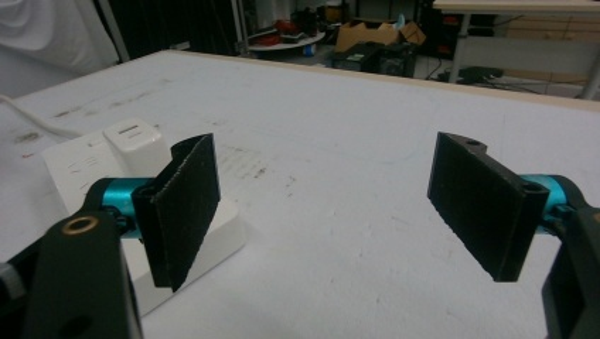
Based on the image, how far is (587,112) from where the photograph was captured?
34.0 centimetres

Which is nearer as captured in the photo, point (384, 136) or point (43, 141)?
point (384, 136)

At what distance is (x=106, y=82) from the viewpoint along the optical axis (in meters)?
0.535

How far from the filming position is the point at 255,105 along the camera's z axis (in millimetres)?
411

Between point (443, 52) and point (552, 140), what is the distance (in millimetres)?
2462

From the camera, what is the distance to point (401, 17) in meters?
2.417

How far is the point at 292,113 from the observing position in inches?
15.04

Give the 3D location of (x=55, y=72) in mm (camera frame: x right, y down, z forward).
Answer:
(-1255, -497, 1572)

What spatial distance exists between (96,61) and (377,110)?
178.6 cm

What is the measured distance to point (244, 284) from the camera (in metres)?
0.191

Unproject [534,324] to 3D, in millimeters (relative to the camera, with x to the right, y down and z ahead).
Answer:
(123, 82, 160)

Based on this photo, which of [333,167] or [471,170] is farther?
[333,167]

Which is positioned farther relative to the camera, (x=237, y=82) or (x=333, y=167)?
(x=237, y=82)

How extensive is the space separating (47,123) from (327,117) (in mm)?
366

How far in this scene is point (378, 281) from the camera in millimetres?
186

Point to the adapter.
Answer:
(133, 144)

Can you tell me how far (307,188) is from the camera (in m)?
0.262

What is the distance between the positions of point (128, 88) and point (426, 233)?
1.640 feet
